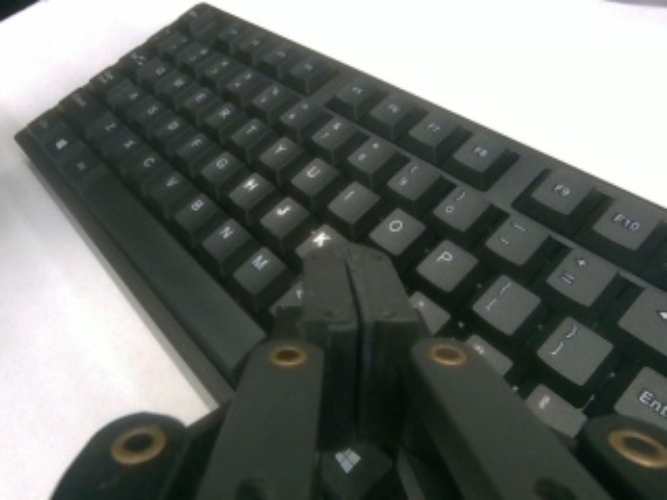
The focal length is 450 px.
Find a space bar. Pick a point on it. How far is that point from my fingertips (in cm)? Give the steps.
Where the fingertips would meet: pixel (337, 276), depth ≈ 11.2 cm
Space bar: pixel (209, 315), depth ≈ 14.2 cm
Forward = object depth - fingertip depth = 14.2 - 11.2 = 3.0 cm
Right of the fingertips ≈ -3.8 cm
Down from the fingertips ≈ 1.4 cm
Distance = sqrt(forward^2 + right^2 + down^2) = sqrt(3.0^2 + (-3.8)^2 + 1.4^2) = 5.0 cm
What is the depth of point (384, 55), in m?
0.227
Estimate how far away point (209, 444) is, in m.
0.061
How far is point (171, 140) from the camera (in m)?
0.192
